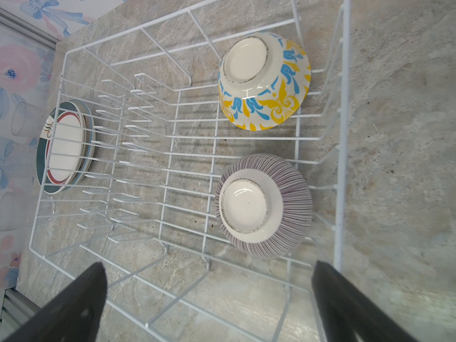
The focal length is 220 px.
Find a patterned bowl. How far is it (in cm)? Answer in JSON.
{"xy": [264, 73], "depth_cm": 23.2}
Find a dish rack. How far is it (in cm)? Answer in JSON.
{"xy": [264, 297], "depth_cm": 27.0}
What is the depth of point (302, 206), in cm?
21.8
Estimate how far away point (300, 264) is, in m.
0.256
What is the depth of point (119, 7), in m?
0.554
